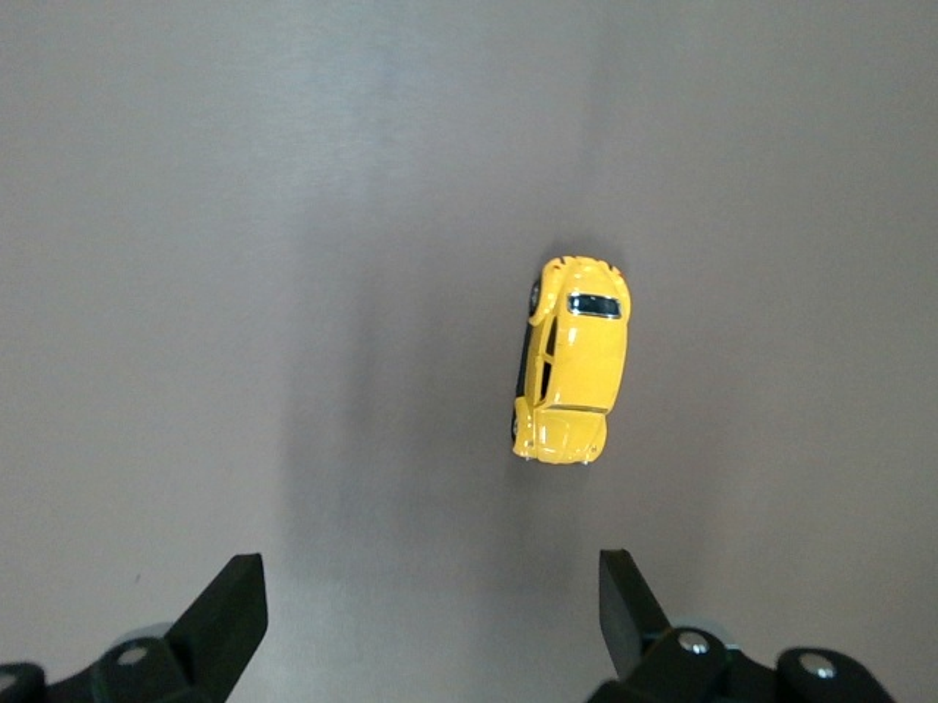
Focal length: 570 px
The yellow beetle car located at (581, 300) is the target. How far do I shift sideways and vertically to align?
6.4 cm right / 7.2 cm up.
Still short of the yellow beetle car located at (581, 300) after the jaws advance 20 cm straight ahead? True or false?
False.
